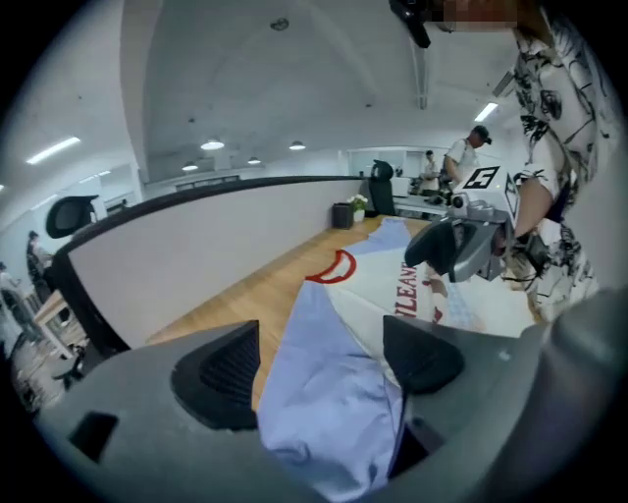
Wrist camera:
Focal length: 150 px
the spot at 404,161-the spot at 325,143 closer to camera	the spot at 404,161
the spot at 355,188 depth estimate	0.95 m
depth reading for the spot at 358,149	4.51 m
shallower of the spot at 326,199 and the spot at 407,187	the spot at 326,199
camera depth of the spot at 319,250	0.53 m
